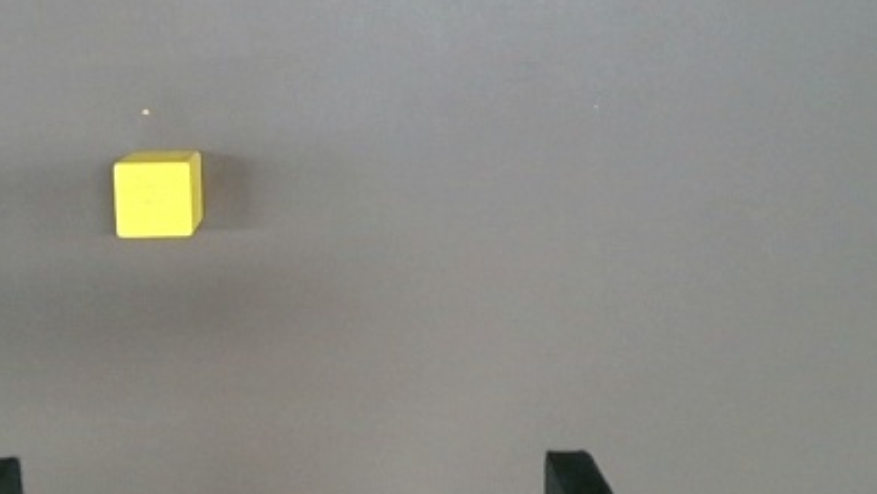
- I'm aiming for the yellow block @ (x=158, y=184): left or right from here? Tell me briefly.
- It's left for the yellow block @ (x=158, y=184).
- if the hand moves 860 millimetres straight ahead, does it still fall short of the yellow block @ (x=158, y=184)
(Y/N)
- N.
